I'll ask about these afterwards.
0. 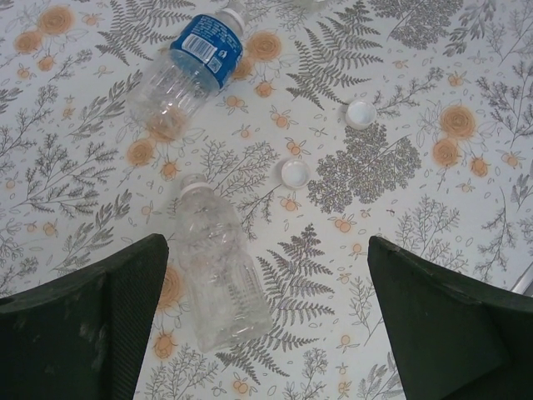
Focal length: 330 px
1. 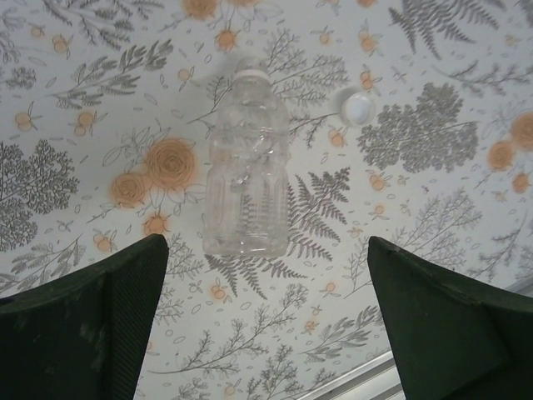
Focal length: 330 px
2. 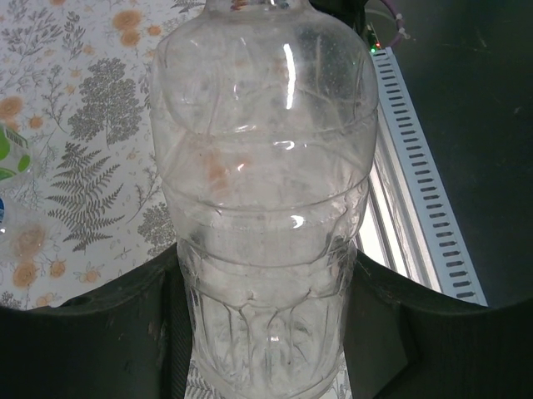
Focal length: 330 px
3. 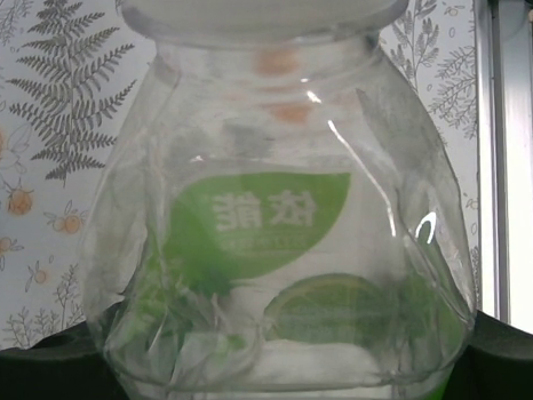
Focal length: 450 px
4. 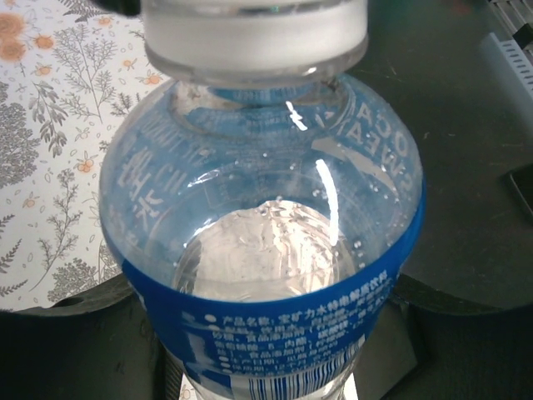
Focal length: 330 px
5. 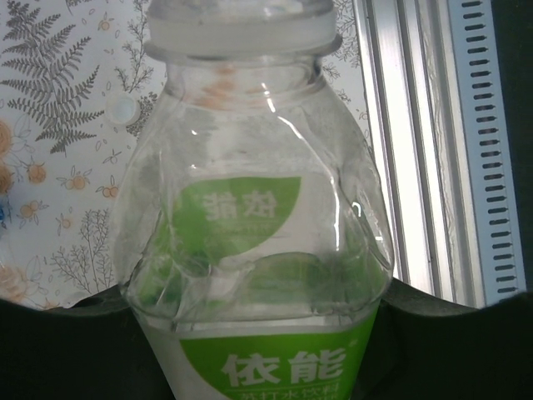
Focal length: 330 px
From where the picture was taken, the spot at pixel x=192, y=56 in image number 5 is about thirty-one centimetres away.
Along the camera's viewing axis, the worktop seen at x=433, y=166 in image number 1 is thirty-three centimetres out.
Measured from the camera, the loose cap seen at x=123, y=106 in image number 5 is thirty-two centimetres away.
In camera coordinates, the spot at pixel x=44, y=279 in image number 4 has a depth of thirty-two centimetres.
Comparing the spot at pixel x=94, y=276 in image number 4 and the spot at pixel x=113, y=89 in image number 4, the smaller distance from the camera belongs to the spot at pixel x=94, y=276 in image number 4.
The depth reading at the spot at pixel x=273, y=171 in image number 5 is thirty-one centimetres.
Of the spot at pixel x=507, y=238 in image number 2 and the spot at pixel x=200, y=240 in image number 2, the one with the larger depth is the spot at pixel x=507, y=238 in image number 2.
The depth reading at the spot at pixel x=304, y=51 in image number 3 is thirty-four centimetres.
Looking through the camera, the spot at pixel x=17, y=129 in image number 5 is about thirty-two centimetres away.
